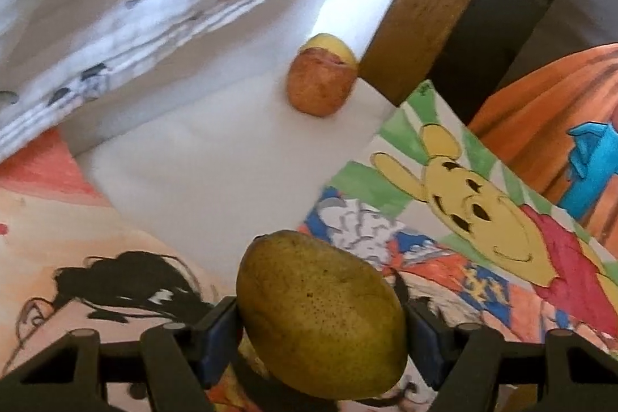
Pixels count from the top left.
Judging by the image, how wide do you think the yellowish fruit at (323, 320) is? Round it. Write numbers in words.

Six centimetres

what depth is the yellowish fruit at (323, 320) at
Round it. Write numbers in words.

Twelve centimetres

